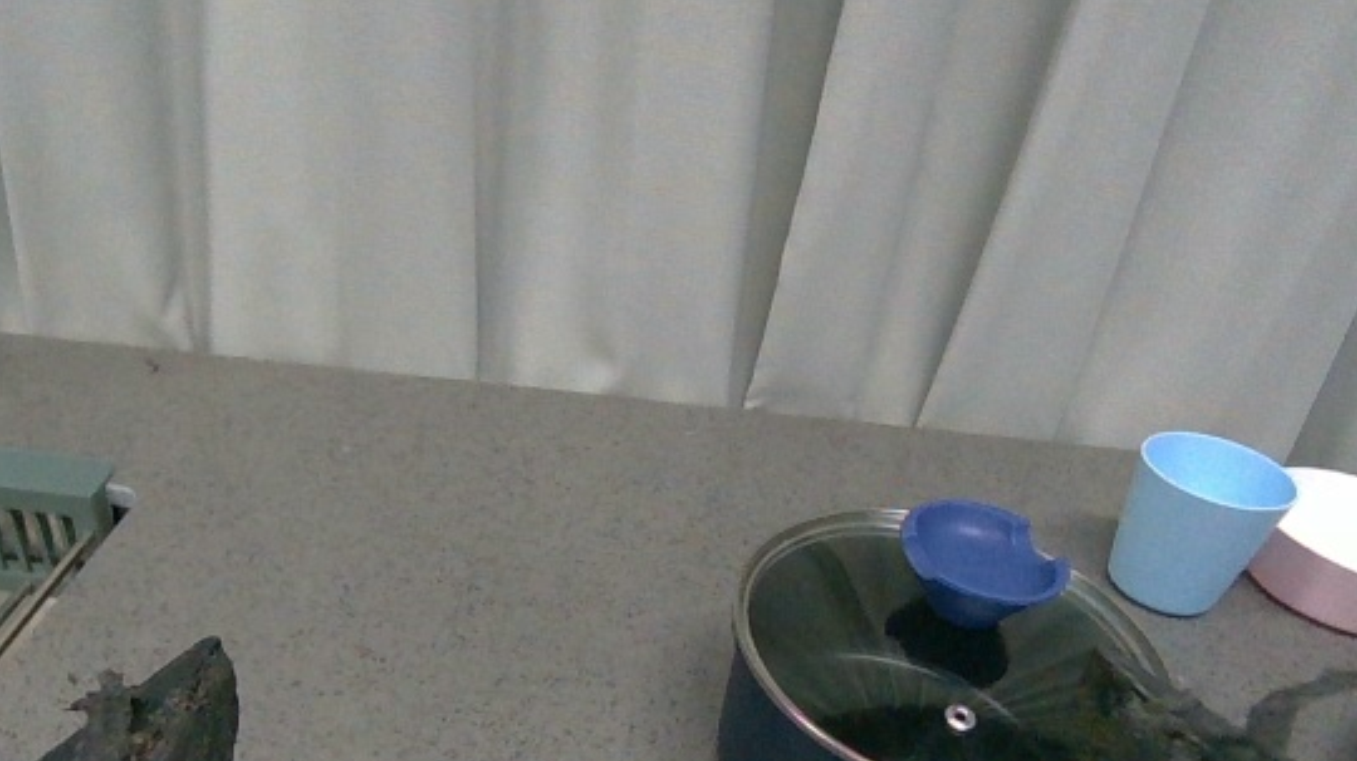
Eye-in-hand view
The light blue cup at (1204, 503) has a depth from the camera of 513 mm.
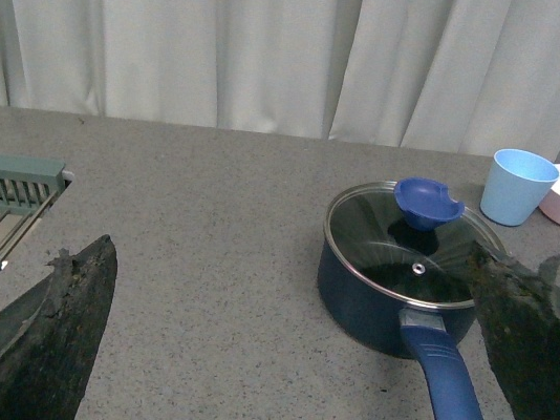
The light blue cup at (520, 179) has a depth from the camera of 514 mm.
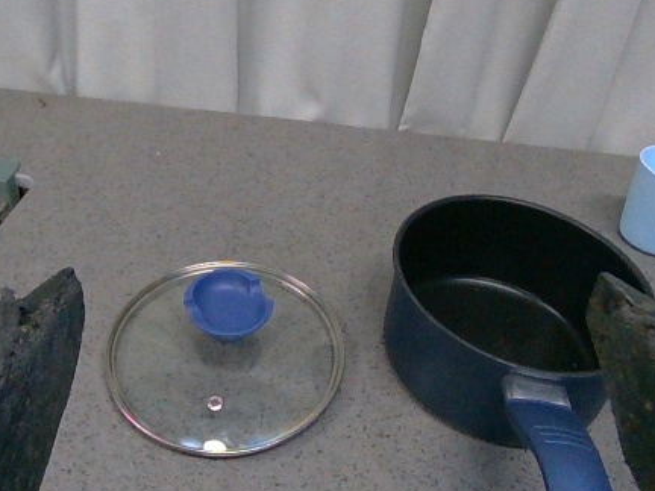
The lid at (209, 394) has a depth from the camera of 404 mm.
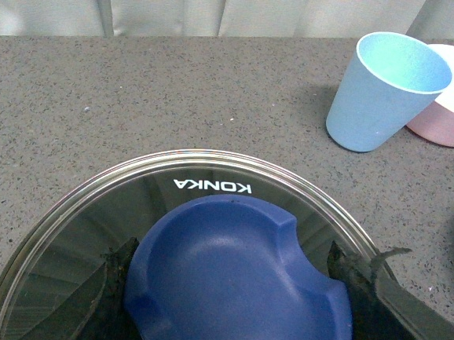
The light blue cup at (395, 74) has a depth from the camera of 274 mm.
